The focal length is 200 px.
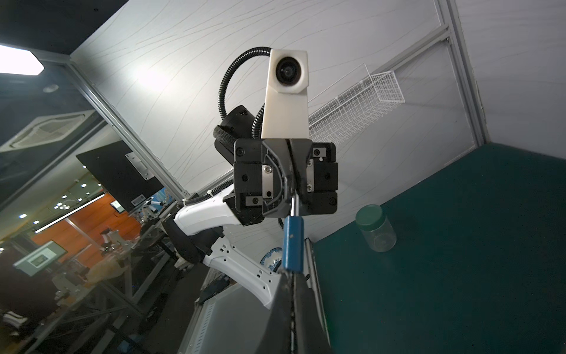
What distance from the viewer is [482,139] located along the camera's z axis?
705mm

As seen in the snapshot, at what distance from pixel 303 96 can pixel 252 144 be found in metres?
0.063

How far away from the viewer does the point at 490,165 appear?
616 mm

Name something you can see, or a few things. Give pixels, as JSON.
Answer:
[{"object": "clear jar", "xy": [376, 228]}]

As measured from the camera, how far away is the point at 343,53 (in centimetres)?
62.3

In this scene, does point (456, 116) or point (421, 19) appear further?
point (456, 116)

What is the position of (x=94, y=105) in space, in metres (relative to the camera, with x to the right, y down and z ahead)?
(-0.634, -0.193, 0.632)

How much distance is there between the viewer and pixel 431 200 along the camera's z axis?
2.091 feet

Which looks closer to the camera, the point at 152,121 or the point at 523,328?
the point at 523,328

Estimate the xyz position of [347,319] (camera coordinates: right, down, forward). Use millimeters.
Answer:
(133, 348, 495)

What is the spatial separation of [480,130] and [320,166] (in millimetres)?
803

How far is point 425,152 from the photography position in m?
0.729

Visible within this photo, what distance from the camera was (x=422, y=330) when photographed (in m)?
0.399

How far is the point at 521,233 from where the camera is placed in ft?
1.424

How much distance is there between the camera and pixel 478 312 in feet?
1.230

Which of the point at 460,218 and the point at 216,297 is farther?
the point at 216,297

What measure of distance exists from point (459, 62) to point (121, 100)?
42.44 inches

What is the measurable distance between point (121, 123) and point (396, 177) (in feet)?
3.205
